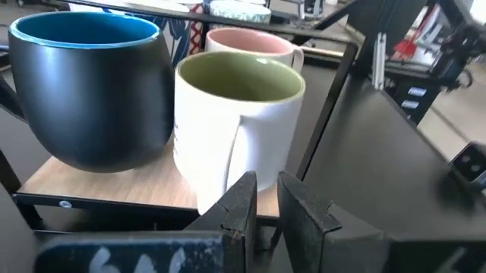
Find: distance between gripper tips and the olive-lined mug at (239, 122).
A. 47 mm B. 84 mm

A. 47 mm

